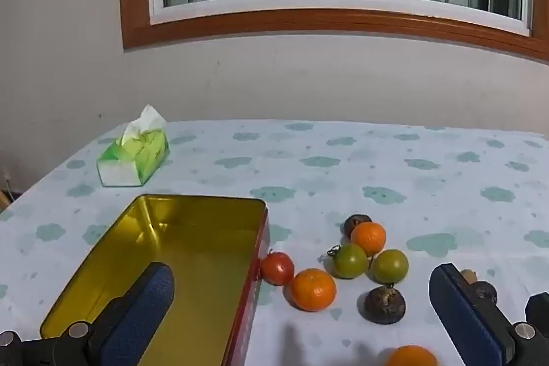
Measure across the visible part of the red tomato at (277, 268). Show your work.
Real size: about 3.4 cm
Opposite edges: (277, 251), (277, 285)
Apparent size = 285 - 251 = 34 px
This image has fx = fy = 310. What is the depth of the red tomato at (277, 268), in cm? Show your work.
Distance = focal length * real size / apparent size = 310 * 3.4 / 34 = 31.0 cm
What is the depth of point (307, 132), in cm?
67.5
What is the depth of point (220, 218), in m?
0.366
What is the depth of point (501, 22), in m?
0.792
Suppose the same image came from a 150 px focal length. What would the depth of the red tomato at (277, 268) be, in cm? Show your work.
Distance = focal length * real size / apparent size = 150 * 3.4 / 34 = 15.0 cm
